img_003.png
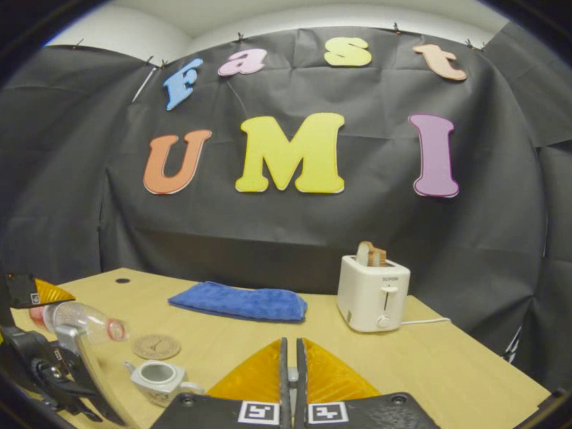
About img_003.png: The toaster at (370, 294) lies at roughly 45.0 centimeters from the camera.
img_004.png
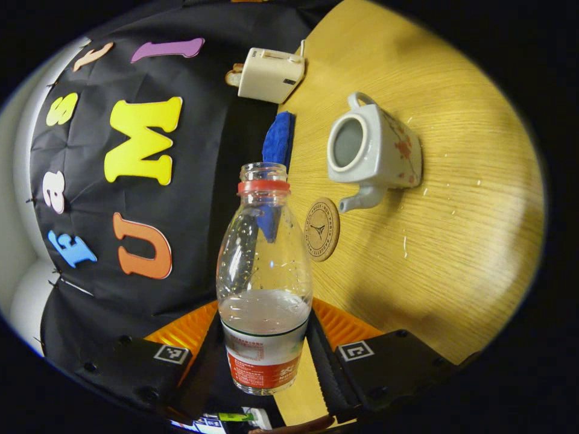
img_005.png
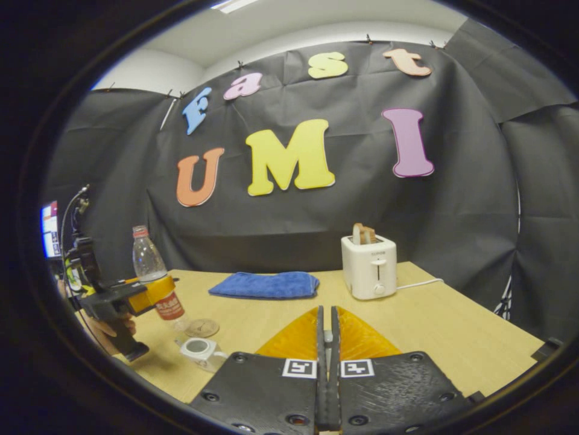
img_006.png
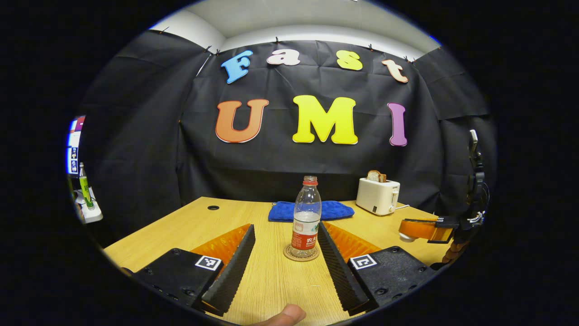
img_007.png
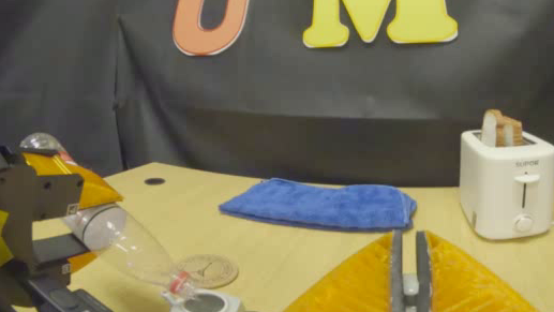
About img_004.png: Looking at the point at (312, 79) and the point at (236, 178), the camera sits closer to the point at (312, 79).
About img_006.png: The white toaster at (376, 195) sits 50.4 centimeters from the camera.
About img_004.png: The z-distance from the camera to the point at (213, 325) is 9.3 centimeters.
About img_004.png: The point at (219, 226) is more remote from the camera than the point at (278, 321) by 49.7 centimeters.
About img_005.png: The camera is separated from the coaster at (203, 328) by 38.7 centimeters.
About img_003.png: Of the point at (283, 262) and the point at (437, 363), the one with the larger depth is the point at (283, 262).
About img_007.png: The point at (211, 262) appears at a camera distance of 52.6 centimeters.
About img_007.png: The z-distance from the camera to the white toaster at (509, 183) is 41.7 centimeters.
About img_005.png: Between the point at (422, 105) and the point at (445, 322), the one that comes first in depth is the point at (445, 322).
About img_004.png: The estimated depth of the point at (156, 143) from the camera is 46.3 centimeters.
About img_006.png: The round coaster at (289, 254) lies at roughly 27.8 centimeters from the camera.
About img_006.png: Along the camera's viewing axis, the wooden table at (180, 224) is 33.0 centimeters out.
